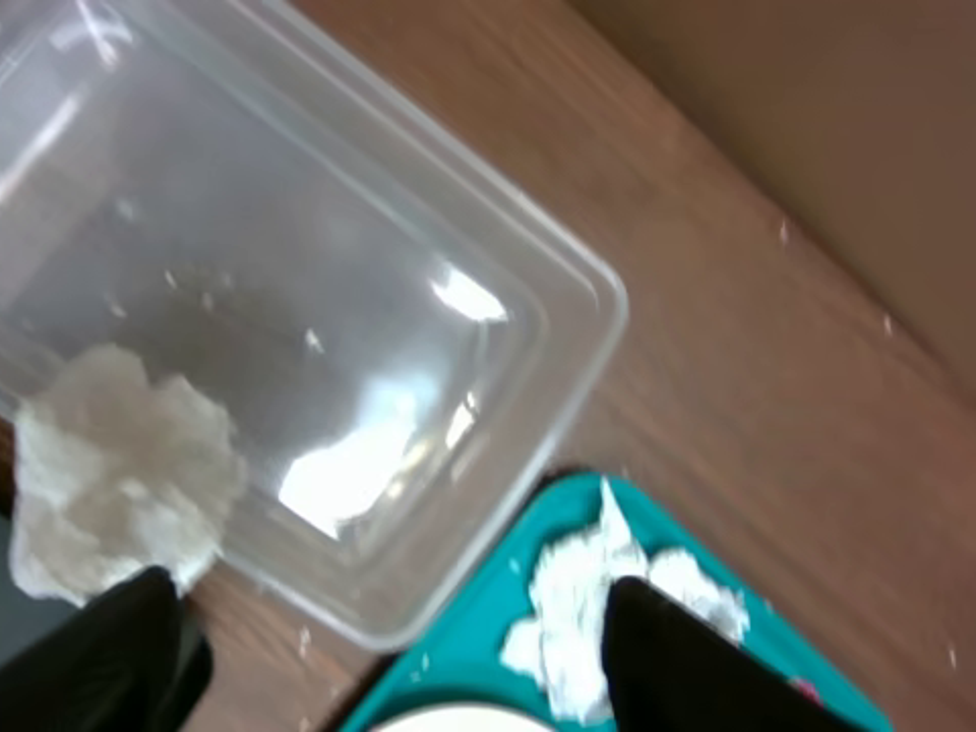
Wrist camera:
From the tips of the fingers, how far forward along the approach axis is the teal tray at <444, 672>?

approx. 186 mm

Before approaching the teal tray at <444, 672>, how far must I move horizontally and vertically to be lined up?

right by 28 mm, down by 243 mm

What is the projected distance from the fingertips to the white tissue at <133, 474> along the approach direction?

approx. 127 mm

